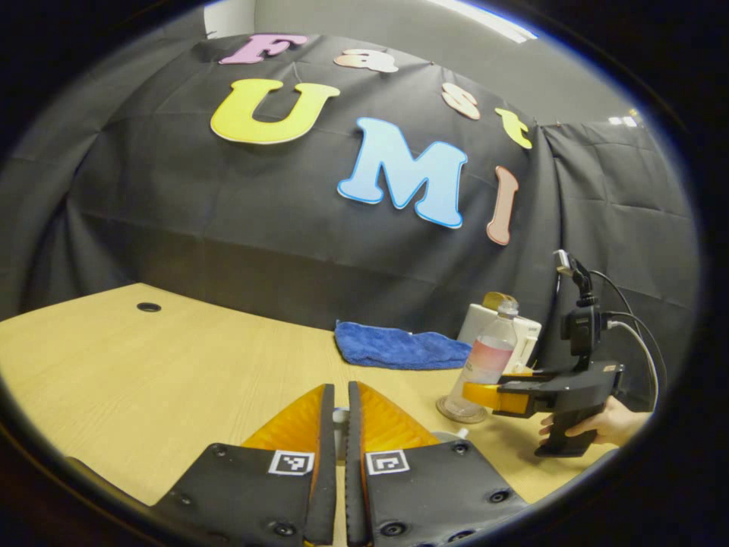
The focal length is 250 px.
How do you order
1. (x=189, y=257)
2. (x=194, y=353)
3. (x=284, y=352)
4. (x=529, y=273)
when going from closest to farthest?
(x=194, y=353), (x=284, y=352), (x=189, y=257), (x=529, y=273)

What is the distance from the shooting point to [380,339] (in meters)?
0.58

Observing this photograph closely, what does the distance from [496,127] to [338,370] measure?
1.22 meters

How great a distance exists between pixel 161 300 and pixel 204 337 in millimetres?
245

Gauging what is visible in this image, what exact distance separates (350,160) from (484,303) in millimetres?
606

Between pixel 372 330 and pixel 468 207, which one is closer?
pixel 372 330

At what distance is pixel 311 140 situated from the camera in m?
0.59

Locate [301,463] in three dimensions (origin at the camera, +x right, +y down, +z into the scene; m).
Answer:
(-0.018, 0.070, 0.054)

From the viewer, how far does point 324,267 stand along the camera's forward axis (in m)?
0.62

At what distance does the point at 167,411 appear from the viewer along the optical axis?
0.495 feet

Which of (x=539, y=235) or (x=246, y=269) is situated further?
(x=539, y=235)

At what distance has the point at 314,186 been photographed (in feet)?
1.98

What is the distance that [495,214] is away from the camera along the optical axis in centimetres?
78.2

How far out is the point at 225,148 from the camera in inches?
20.28

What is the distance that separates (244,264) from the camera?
1.859 ft

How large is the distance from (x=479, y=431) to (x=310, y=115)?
919 mm

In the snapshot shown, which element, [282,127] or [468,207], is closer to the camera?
[282,127]

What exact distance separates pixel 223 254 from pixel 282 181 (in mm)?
267

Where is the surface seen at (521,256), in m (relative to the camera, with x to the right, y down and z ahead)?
(0.637, -0.085, 0.835)

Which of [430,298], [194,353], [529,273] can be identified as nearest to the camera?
[194,353]

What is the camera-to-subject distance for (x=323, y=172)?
1.988ft

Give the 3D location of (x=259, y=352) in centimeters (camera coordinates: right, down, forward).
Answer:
(-18.7, 16.2, 38.5)

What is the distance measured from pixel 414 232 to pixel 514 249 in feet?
1.52
